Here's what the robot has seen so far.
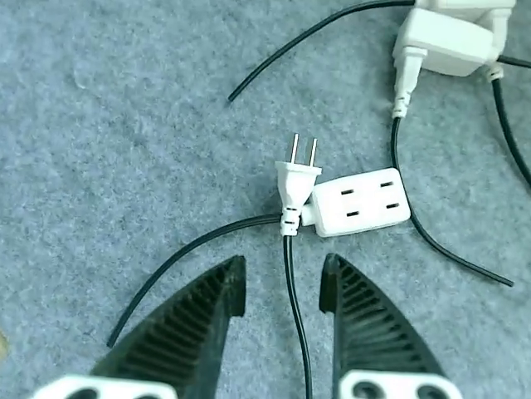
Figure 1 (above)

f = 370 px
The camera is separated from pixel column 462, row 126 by 23.2 cm.
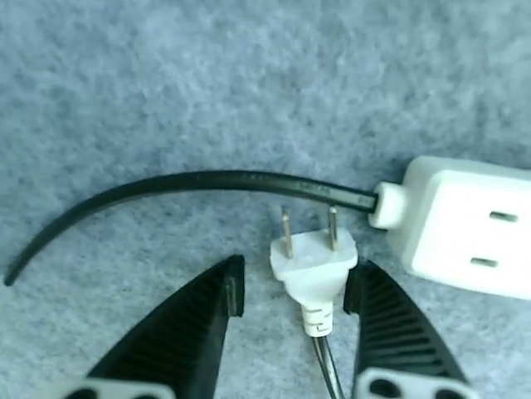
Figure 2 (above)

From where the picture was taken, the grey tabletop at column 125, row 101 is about 9.1 cm away.
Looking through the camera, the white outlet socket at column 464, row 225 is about 8.3 cm away.
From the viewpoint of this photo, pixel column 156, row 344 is 8.6 cm away.
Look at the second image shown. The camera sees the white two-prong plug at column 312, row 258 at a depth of 10.5 cm.
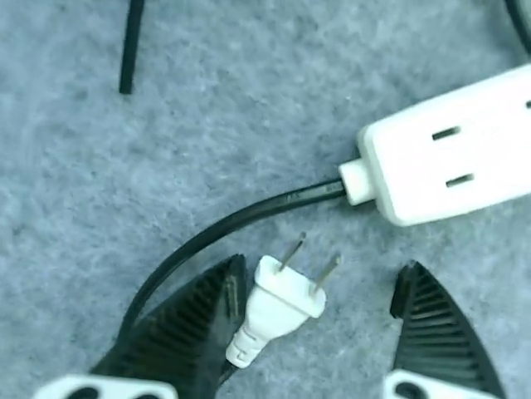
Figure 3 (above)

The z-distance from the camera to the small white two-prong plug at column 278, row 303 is 11.6 cm.
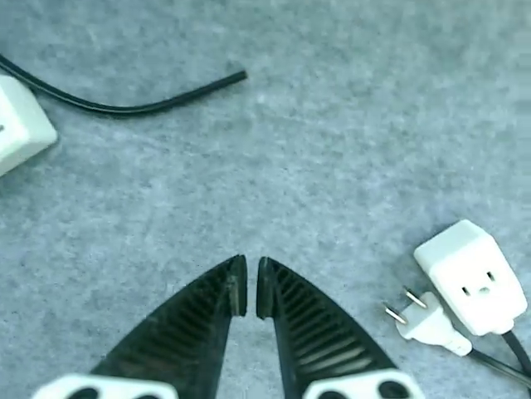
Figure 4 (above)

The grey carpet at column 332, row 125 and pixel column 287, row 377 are 10.6 cm apart.
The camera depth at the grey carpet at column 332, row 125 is 15.9 cm.
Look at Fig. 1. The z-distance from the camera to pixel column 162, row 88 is 21.9 cm.
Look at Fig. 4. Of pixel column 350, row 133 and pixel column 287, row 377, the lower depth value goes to pixel column 287, row 377.
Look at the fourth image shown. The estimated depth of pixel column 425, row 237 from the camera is 17.4 cm.
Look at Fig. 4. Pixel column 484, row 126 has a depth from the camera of 16.0 cm.
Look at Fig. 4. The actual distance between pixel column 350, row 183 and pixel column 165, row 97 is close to 8.7 cm.
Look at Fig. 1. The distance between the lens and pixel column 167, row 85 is 22.0 cm.
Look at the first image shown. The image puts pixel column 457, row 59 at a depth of 21.5 cm.
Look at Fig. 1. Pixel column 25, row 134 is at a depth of 20.8 cm.
